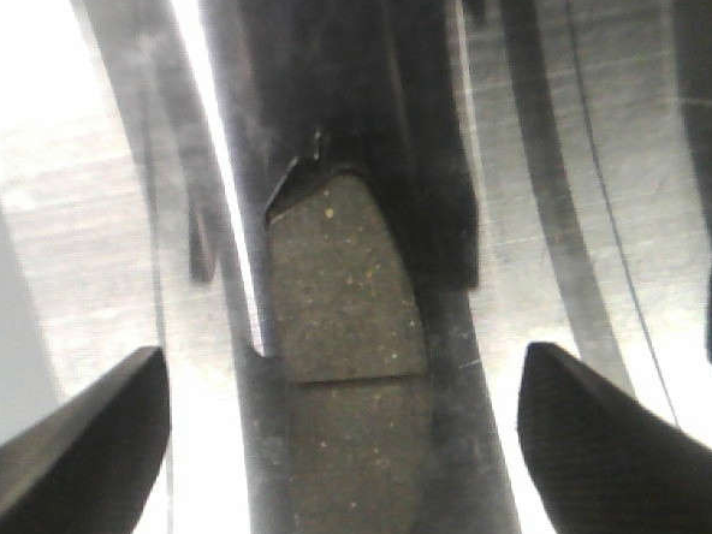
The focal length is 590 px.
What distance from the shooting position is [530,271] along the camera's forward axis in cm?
14.5

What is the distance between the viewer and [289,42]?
0.420ft

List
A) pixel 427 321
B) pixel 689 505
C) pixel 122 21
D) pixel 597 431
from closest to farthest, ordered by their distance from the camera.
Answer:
pixel 689 505
pixel 597 431
pixel 122 21
pixel 427 321

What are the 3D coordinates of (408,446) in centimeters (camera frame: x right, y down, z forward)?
(1.3, 4.4, 15.0)

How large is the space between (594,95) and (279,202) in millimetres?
75

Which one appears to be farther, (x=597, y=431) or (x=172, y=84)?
(x=172, y=84)

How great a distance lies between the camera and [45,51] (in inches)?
5.05

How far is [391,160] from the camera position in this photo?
0.136 meters

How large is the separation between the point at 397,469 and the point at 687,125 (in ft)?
0.349

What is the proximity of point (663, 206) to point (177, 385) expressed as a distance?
12.6cm

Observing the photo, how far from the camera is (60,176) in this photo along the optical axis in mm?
137

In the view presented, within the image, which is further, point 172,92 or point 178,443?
point 178,443

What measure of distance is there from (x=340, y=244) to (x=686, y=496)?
0.083 meters

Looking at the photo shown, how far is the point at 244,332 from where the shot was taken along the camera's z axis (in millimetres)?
147

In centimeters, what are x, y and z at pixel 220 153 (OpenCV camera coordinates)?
(-3.1, -2.6, 13.5)

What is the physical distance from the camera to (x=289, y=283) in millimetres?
138

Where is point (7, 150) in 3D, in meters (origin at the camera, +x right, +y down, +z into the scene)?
(-0.081, -0.027, 0.136)

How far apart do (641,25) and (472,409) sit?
9.9 centimetres

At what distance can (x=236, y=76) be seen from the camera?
130mm

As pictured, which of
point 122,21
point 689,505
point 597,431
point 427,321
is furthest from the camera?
point 427,321

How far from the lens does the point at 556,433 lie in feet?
0.346

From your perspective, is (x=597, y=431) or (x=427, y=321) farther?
(x=427, y=321)

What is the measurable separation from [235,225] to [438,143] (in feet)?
0.168
